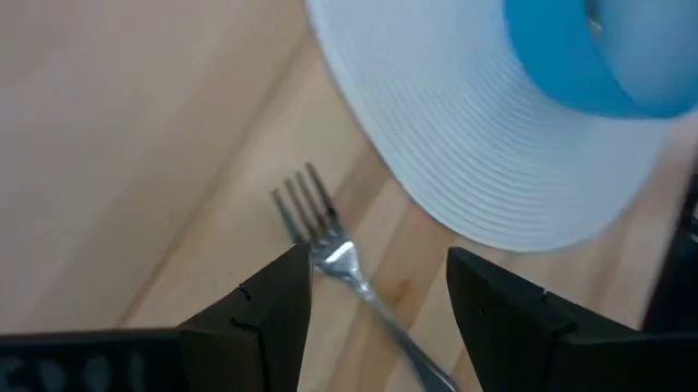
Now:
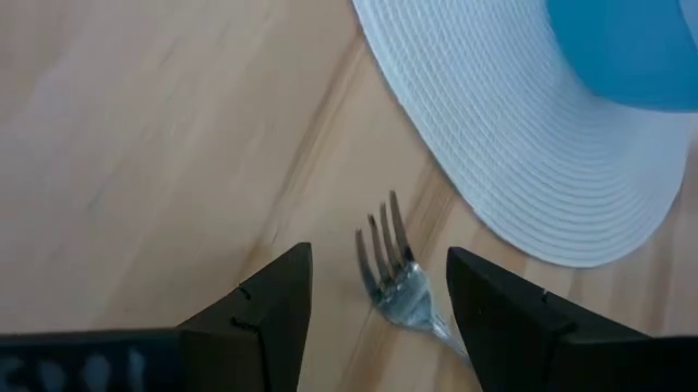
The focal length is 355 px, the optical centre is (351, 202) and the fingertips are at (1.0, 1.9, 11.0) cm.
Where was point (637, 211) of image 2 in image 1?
[583, 208]
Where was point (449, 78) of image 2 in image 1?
[395, 74]
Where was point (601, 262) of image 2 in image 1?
[536, 249]
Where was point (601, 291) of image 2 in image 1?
[533, 274]
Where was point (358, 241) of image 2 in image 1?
[276, 199]
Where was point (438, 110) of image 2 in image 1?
[380, 100]
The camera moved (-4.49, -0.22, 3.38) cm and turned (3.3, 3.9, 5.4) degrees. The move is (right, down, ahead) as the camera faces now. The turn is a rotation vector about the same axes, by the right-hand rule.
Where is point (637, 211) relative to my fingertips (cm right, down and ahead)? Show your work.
Same point in image 1: (583, 208)
Lens distortion: small
Corrected for the turn = (583, 208) rotated by (-3.3, -3.9, -5.4) degrees = (551, 208)
Parallax in x = 551 − 637 = -86 px
Pixels from centre = 551 − 351 = 200 px
Depth = (focal length × move right − pixels from centre × move ahead) ÷ parallax = (355 × (-4.49) − 200 × 3.38) ÷ (-86) = (-1593.95 − 676) ÷ (-86) = -2269.95 ÷ (-86) = 26.4 cm
Right of the camera ≈ 21.6 cm
Down from the camera ≈ 0.7 cm
From the fingertips = (right, down, depth) − fingertips = (21.6, 0.7, 26.4) − (1.0, 1.9, 11.0) = (20.6, -1.2, 15.4) cm
Between the fingers? no
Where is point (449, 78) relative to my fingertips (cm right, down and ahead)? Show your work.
Same point in image 1: (395, 74)
Lens distortion: small
Corrected for the turn = (395, 74) rotated by (-3.3, -3.9, -5.4) degrees = (359, 95)
Parallax in x = 359 − 449 = -90 px
Pixels from centre = 359 − 351 = 8 px
Depth = (focal length × move right − pixels from centre × move ahead) ÷ parallax = (355 × (-4.49) − 8 × 3.38) ÷ (-90) = (-1593.95 − 27.04) ÷ (-90) = -1620.99 ÷ (-90) = 18.0 cm
Right of the camera = (x − centre x) × depth ÷ focal length = (449 − 351) × 18.0 ÷ 355 = 5.0 cm
Down from the camera = (y − centre y) × depth ÷ focal length = (78 − 202) × 18.0 ÷ 355 = -6.3 cm
From the fingertips = (right, down, depth) − fingertips = (5.0, -6.3, 18.0) − (1.0, 1.9, 11.0) = (4.0, -8.2, 7.0) cm
Between the fingers? no
